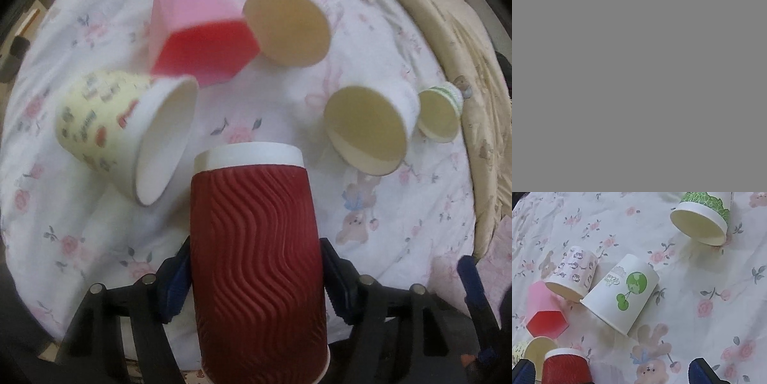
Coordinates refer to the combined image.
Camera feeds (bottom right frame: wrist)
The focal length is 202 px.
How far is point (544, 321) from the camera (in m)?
0.30
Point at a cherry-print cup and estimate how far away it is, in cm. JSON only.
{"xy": [623, 293], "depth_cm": 22.0}
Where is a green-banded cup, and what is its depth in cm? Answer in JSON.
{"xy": [706, 205], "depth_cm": 17.8}
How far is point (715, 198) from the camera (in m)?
0.18
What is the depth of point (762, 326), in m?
0.16
